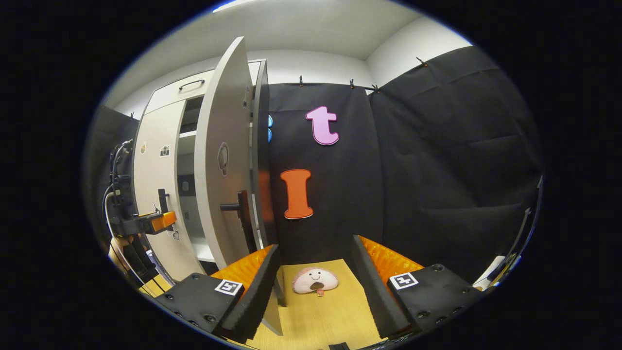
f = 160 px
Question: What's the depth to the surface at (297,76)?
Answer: approximately 46.0 inches

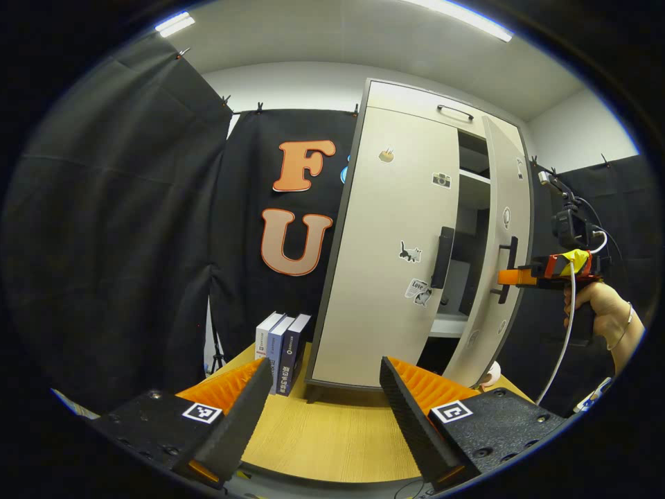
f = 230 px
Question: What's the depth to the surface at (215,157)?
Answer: approximately 36.5 inches

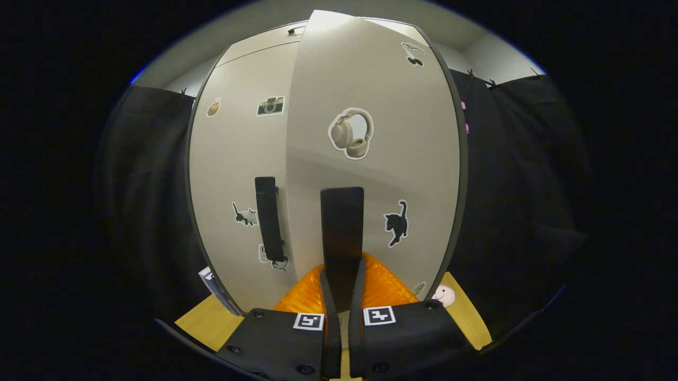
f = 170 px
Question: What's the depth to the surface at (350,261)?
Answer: approximately 5.2 inches

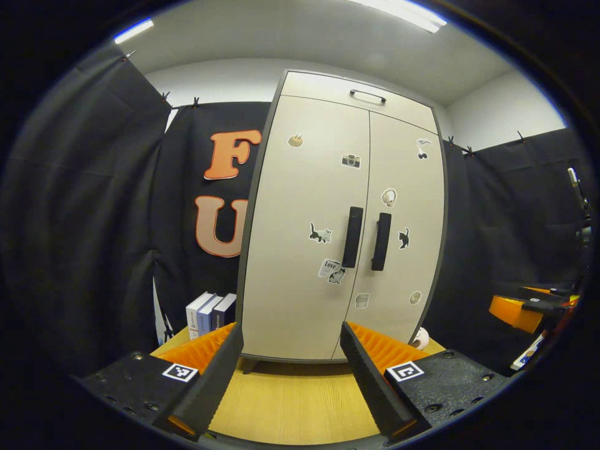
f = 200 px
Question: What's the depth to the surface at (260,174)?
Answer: approximately 17.1 inches

